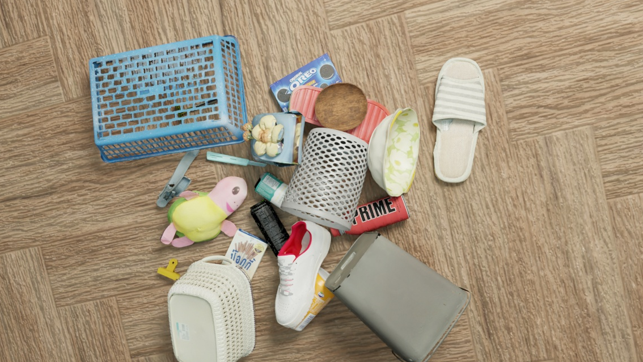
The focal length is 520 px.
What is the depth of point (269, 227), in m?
1.185
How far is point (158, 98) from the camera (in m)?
1.133
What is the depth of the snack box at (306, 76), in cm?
118.2
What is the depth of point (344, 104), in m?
1.103
